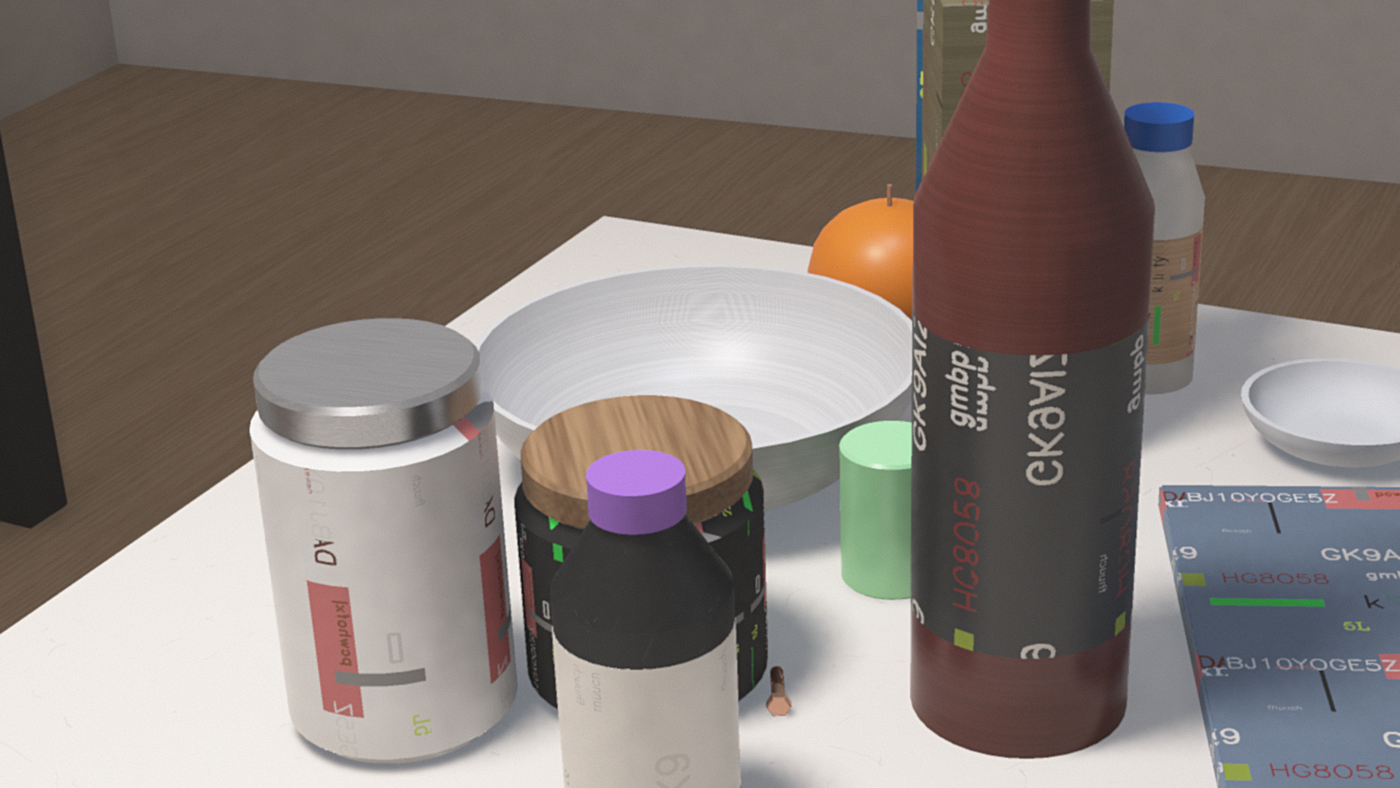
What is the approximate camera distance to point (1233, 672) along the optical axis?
77.0 cm

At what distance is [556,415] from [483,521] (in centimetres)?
6.4

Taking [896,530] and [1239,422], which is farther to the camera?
[1239,422]

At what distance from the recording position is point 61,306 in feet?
11.073

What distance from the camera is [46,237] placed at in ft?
11.967

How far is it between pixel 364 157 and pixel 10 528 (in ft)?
4.547

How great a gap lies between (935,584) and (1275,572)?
16.9cm

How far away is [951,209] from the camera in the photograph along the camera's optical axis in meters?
0.676

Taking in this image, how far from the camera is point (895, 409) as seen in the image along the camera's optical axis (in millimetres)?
875

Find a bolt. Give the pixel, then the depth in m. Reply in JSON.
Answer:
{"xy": [778, 694], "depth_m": 0.770}

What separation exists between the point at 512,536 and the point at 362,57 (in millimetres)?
3547

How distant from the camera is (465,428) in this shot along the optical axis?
2.353 ft

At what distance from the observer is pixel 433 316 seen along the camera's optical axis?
3.288 m

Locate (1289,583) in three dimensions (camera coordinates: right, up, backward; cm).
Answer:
(22.1, -7.1, -82.3)

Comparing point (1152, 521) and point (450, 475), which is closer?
point (450, 475)

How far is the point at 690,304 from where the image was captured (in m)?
1.004

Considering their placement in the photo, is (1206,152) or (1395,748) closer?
(1395,748)

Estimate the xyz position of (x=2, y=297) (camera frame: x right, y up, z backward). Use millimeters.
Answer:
(-830, 115, -2612)
